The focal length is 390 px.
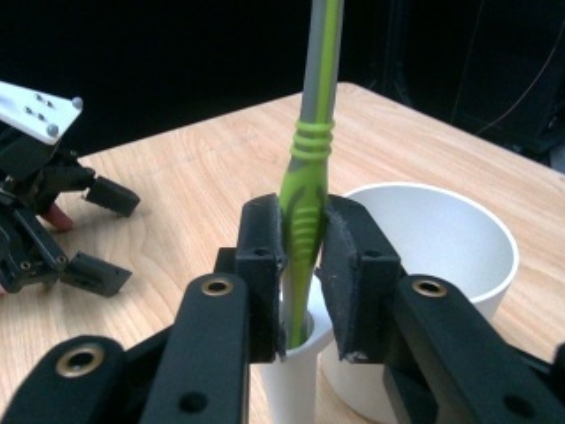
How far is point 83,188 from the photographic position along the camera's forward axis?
31.1 centimetres

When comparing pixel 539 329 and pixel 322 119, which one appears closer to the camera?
pixel 322 119

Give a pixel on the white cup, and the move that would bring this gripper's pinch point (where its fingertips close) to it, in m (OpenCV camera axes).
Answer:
[456,248], offset (0.079, 0.011, 0.073)

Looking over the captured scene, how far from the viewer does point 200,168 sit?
15.64 inches

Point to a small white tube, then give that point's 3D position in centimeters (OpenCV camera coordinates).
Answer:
[290,371], at (0.2, 5.1, 12.3)

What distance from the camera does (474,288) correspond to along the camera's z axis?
0.179 meters

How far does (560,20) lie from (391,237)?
52.19 inches

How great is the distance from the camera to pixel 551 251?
0.281 meters

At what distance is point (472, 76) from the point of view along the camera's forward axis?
1373 mm

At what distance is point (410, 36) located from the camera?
142.0cm

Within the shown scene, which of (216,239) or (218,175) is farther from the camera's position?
(218,175)

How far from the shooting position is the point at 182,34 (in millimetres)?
1026

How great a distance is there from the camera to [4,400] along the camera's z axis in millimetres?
208

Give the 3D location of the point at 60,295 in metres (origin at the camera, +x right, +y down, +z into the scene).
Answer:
(-0.159, 0.060, 0.267)

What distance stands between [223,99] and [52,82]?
469 mm

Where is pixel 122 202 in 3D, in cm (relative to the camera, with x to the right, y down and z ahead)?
(-13.9, -0.8, 32.6)

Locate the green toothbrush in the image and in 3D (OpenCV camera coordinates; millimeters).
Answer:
[304, 188], at (5, -6, 92)

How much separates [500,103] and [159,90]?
3.718ft

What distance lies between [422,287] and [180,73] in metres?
1.125

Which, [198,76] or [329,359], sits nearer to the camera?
[329,359]
